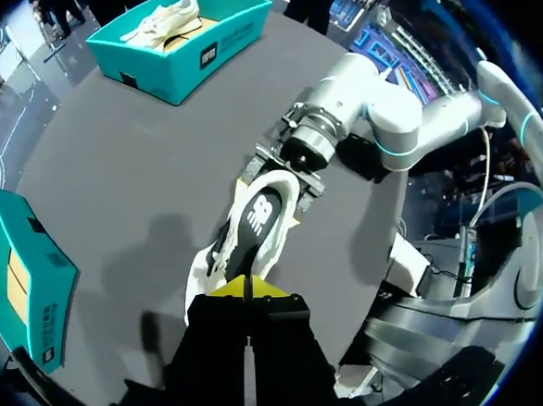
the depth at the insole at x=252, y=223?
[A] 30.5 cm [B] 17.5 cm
A
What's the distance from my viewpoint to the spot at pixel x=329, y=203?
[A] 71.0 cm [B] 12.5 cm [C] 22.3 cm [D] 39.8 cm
D
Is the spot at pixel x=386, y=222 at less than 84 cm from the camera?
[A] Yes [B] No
A
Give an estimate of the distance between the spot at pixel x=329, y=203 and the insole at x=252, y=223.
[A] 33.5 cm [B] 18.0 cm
B
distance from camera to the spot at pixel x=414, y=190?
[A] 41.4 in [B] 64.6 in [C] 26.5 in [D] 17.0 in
B
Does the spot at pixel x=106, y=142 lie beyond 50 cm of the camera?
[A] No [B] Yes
A
